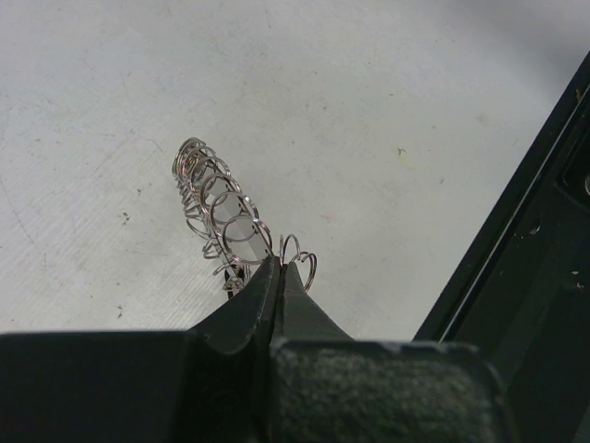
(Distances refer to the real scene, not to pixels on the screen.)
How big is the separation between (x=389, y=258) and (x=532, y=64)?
11.02 inches

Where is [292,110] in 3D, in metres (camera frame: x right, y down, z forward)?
(-0.003, -0.107, 0.356)

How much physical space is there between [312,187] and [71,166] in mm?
216

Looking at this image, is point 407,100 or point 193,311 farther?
point 407,100

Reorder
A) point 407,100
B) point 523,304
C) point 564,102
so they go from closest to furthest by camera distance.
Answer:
point 523,304 < point 407,100 < point 564,102

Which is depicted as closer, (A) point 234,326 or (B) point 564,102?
(A) point 234,326

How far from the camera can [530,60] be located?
1.326 ft

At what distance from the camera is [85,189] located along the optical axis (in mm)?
317

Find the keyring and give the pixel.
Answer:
[216, 199]

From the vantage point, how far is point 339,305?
12.62 inches

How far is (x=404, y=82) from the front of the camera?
37.8cm

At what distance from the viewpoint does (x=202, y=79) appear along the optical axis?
353 mm

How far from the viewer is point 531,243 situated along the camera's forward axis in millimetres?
357

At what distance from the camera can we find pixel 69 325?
292 mm

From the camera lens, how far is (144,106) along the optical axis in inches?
13.39

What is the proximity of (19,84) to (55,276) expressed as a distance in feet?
0.598

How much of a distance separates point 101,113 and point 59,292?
0.534ft

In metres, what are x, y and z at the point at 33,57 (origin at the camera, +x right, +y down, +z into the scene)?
(-0.245, -0.153, 0.339)
